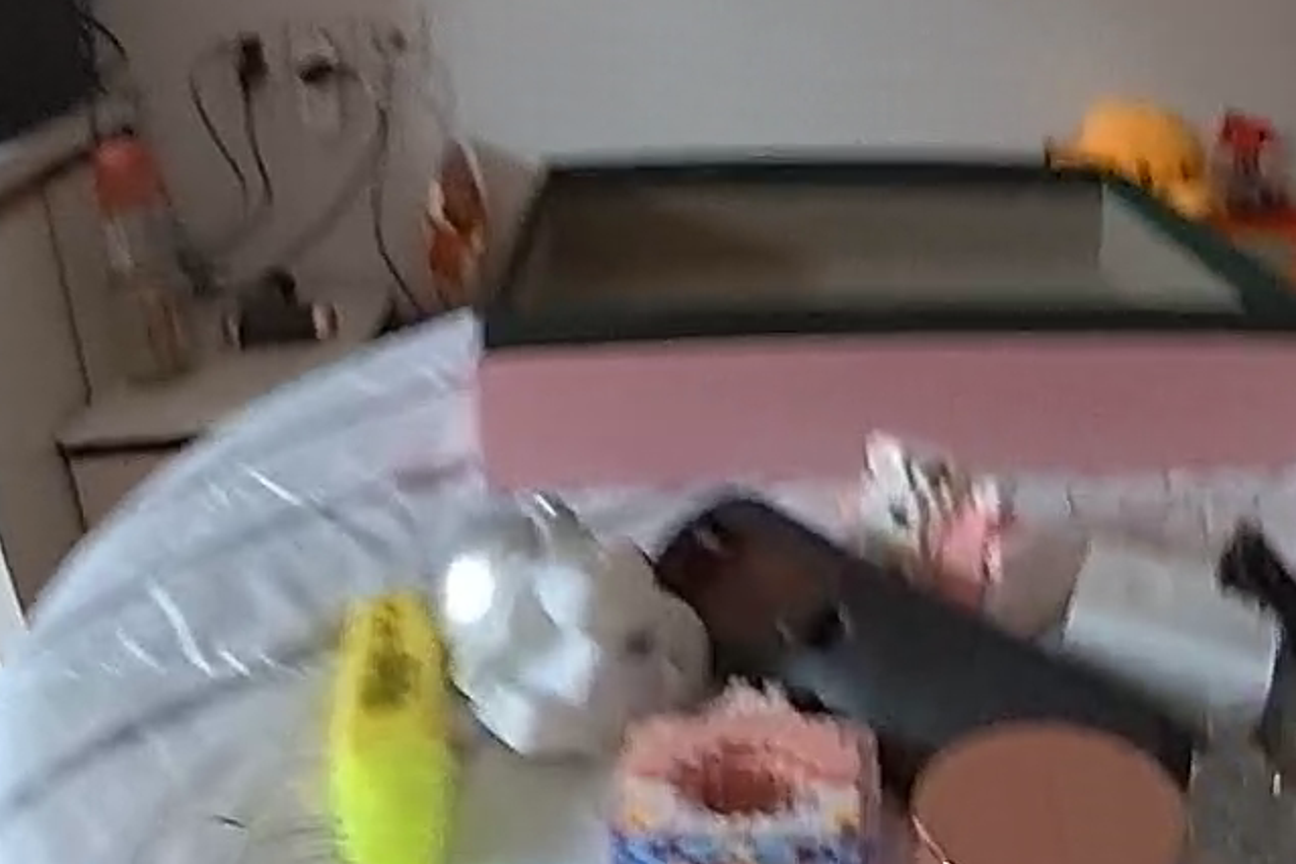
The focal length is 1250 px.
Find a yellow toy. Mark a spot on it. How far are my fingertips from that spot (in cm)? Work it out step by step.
Where the fingertips would meet: at (665, 863), depth ~ 13.1 cm
Yellow toy: at (392, 737), depth ~ 26.2 cm
Forward = object depth - fingertip depth = 26.2 - 13.1 = 13.1 cm
Right of the fingertips ~ -5.9 cm
Down from the fingertips ~ 0.8 cm
Straight-line distance = sqrt(forward**2 + right**2 + down**2) = sqrt(13.1**2 + (-5.9)**2 + 0.8**2) = 14.4 cm
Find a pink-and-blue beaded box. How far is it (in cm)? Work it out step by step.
Position in the image: (747, 828)
Edges: (607, 817), (879, 817)
Apparent size = 879 - 607 = 272 px
Actual size ~ 5.0 cm
Depth = focal length * actual size / apparent size = 1250 * 5.0 / 272 = 23.0 cm
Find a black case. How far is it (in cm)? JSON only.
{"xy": [865, 645], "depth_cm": 27.3}
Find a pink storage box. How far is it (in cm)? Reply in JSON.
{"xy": [895, 311], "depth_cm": 36.9}
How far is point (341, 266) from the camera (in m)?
1.468
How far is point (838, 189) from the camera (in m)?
0.577
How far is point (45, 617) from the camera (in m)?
0.339
